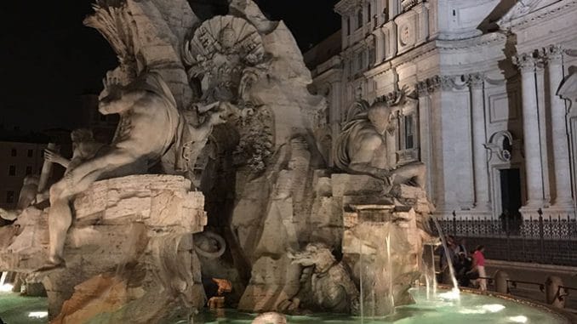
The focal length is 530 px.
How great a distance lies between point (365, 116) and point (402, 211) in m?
1.64

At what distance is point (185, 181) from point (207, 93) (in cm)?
244

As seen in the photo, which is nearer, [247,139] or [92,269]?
[92,269]

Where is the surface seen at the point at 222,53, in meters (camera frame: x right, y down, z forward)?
(-1.05, -1.74, 8.41)

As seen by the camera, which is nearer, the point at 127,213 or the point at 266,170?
the point at 127,213

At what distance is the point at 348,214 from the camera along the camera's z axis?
7281mm

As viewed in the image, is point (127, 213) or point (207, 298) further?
point (207, 298)

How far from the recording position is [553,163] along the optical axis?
23.5 m

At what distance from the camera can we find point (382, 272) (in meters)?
7.07

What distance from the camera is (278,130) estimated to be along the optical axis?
8359 mm

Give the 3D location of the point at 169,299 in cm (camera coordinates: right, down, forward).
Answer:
(-130, 151, 580)

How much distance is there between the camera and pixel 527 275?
575 inches

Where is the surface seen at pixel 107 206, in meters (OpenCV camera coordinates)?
(-1.97, 0.48, 5.76)

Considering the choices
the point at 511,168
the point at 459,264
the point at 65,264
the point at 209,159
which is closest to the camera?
the point at 65,264

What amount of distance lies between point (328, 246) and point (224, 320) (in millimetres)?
1843

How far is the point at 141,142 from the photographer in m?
6.13

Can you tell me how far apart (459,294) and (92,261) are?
6.19 meters

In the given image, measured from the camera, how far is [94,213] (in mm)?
5789

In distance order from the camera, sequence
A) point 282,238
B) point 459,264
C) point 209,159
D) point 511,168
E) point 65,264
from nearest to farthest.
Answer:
point 65,264 < point 282,238 < point 209,159 < point 459,264 < point 511,168

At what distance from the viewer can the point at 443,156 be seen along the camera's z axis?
28.1m

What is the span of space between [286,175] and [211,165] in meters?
1.69

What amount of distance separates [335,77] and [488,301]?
1319 inches

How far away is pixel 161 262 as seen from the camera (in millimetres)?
5934
